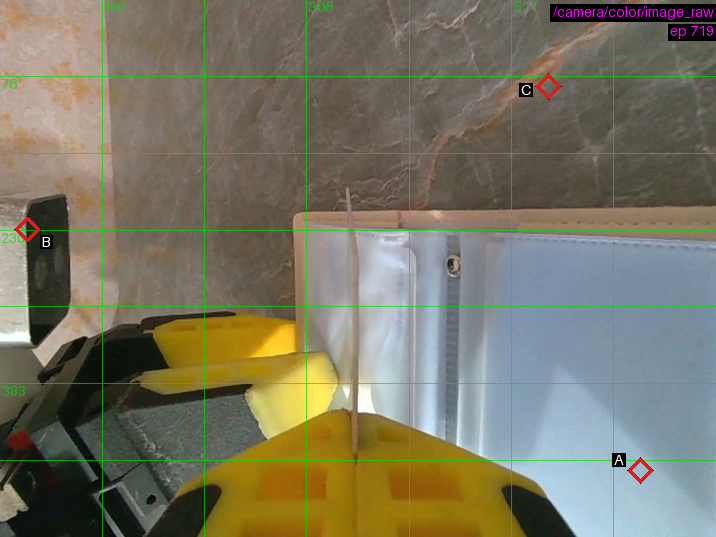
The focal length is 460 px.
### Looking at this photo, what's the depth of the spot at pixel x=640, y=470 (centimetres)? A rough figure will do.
~9 cm

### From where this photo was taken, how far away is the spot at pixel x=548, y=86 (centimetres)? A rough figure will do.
~11 cm

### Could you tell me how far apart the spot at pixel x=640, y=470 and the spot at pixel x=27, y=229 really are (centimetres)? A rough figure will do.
~16 cm

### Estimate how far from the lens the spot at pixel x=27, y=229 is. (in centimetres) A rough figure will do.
~13 cm

